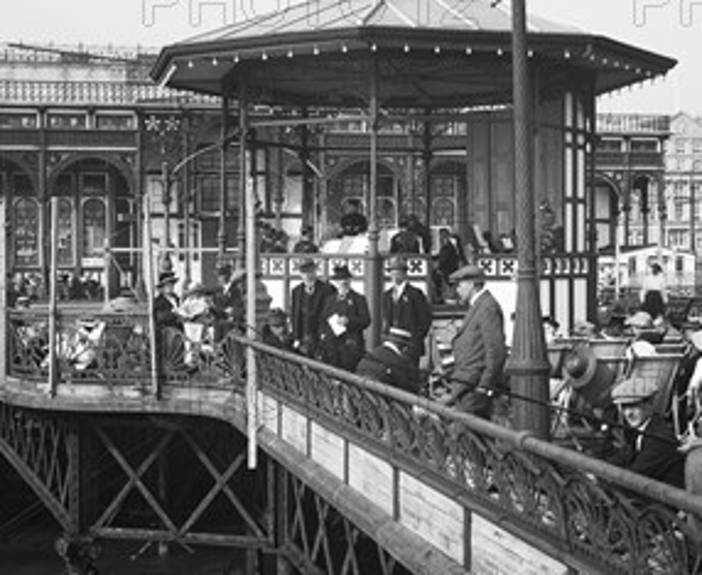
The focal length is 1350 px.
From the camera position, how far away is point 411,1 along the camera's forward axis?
1922cm

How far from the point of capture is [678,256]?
78050mm

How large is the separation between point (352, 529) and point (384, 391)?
2.69 meters

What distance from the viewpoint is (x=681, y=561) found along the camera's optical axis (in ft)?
19.0

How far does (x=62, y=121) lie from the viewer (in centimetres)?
4526

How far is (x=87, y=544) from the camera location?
54.1 ft

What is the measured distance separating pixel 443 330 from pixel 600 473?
1170 centimetres

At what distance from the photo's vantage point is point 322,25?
17809 millimetres

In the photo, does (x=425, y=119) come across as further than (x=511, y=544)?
Yes

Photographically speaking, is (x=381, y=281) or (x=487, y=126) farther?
(x=487, y=126)

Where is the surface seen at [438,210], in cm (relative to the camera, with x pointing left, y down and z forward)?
(-342, -304, 5277)

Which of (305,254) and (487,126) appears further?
(487,126)

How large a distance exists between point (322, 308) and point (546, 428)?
574 centimetres

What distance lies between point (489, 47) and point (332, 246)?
12.9 ft

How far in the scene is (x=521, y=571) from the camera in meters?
7.72

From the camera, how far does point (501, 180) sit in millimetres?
21413

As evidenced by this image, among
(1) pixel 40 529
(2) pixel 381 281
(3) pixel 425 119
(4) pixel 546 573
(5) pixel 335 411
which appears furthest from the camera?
(1) pixel 40 529

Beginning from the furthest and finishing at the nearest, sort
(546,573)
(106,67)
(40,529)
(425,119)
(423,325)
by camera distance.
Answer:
(106,67), (40,529), (425,119), (423,325), (546,573)

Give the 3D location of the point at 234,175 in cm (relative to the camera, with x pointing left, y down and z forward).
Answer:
(383, -368, 4433)

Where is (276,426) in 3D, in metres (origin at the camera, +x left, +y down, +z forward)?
(0.76, 1.41, 13.99)

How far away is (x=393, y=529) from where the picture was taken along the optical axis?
9.77 m

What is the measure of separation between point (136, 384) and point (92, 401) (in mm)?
587

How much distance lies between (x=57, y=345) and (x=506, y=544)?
9956 millimetres
